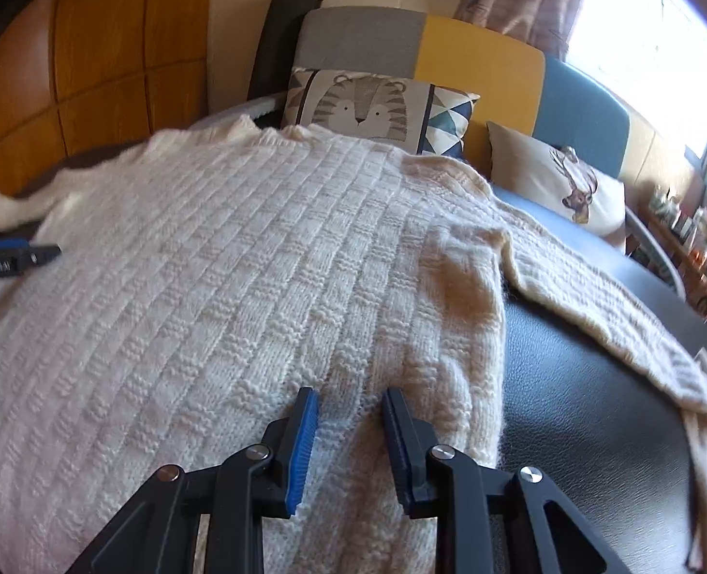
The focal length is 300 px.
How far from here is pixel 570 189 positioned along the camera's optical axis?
23.77 inches

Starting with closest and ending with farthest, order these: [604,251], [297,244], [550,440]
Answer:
[550,440] → [297,244] → [604,251]

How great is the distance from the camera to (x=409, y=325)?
0.147m

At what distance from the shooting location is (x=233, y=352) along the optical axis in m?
0.126

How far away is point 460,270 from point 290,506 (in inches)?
6.08

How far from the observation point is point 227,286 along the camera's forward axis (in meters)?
0.155

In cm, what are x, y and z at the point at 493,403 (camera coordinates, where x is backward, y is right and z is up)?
(-11.6, 6.3, -5.1)

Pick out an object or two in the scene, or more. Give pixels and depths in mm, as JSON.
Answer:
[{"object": "deer cushion", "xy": [563, 187], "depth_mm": 607}]

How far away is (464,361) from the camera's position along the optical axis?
13.2 cm

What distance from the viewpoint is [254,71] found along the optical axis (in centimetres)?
82.4

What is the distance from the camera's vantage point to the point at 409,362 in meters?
0.131

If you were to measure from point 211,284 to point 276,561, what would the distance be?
5.56 inches

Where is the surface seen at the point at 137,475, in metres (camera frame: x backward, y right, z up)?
(-0.077, -0.087, -0.073)

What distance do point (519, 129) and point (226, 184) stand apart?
0.830 meters

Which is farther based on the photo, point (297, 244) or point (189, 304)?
point (297, 244)

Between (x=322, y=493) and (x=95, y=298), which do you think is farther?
(x=95, y=298)

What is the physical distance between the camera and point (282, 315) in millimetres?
144

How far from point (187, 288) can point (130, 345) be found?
4.7 cm
